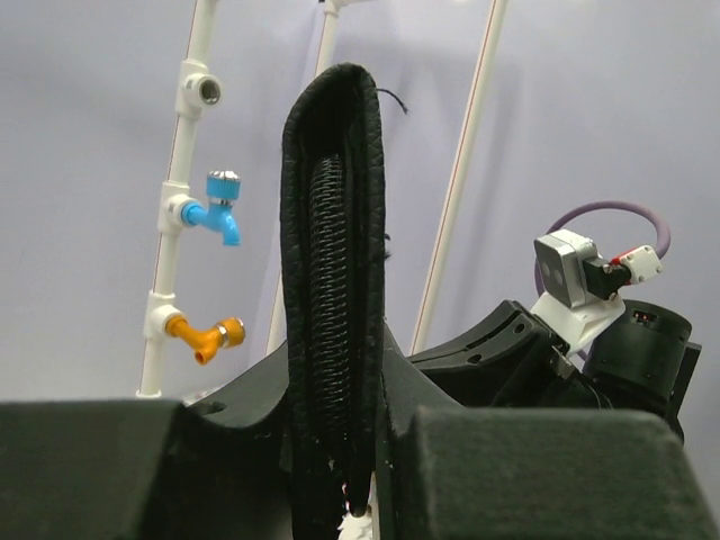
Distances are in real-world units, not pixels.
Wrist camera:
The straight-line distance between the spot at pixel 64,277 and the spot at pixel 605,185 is nine hundred four millimetres.
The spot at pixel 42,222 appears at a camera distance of six hundred forty-nine millimetres.
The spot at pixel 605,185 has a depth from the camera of seven hundred forty-two millimetres.
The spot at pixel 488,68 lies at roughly six hundred eighty-seven millimetres from the camera.
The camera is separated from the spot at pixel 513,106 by seven hundred ninety-nine millimetres.
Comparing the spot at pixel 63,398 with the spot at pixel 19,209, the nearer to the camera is the spot at pixel 19,209.
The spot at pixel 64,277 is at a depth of six hundred ninety-seven millimetres.
